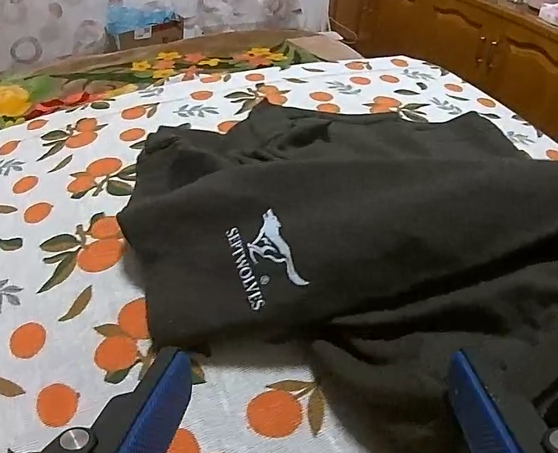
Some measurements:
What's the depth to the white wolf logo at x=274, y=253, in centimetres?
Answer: approx. 17.1 centimetres
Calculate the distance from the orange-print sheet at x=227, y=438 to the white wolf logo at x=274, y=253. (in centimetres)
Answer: approx. 7.5 centimetres
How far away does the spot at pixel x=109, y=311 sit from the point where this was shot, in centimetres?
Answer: approx. 18.3 centimetres
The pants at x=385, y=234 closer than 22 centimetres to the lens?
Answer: yes
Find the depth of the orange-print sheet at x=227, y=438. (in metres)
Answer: approx. 0.142 metres
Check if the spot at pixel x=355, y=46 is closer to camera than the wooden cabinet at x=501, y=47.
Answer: no
